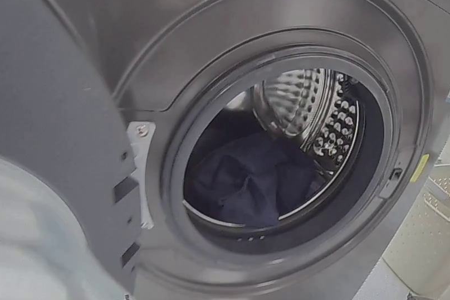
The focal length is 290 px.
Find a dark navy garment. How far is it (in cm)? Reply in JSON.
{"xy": [251, 180], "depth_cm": 49.5}
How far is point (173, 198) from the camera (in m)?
0.30
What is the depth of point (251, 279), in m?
0.44
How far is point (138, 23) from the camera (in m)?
0.20
